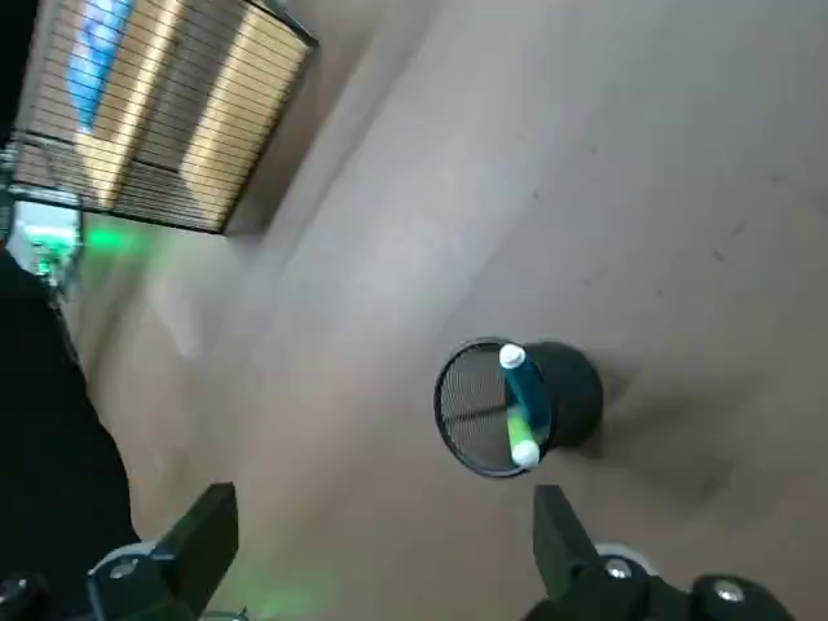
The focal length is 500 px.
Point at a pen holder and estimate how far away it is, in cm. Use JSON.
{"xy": [569, 395], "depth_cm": 33.4}
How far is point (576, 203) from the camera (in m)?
0.391
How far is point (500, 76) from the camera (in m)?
0.439
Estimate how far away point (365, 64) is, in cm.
54.8
